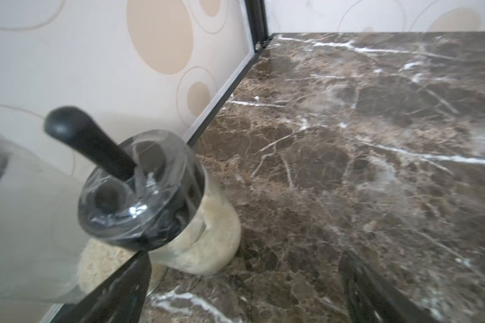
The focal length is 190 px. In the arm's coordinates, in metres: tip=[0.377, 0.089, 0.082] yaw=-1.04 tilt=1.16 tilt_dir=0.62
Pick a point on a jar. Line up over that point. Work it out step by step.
Jar: pixel (181, 233)
Spot straight below the gripper: (265, 281)
Error right in the picture ≈ -0.032 m
Error up in the picture ≈ 0.012 m
Picture right, in the arm's axes = (cos(yaw), sin(yaw)) = (cos(-1.04), sin(-1.04)) = (0.506, -0.862)
Picture up, in the arm's axes = (-sin(yaw), cos(yaw)) = (0.862, 0.506)
Move = error right * picture right + error up * picture up = -0.032 * (0.506, -0.862) + 0.012 * (0.862, 0.506) = (-0.006, 0.034) m
New position = tip + move = (0.377, 0.089) + (-0.006, 0.034) = (0.371, 0.123) m
Length of the move = sqrt((-0.006)^2 + 0.034^2) = 0.035 m
Lined up before moving (within 0.02 m)? 0.035 >= 0.02, so no
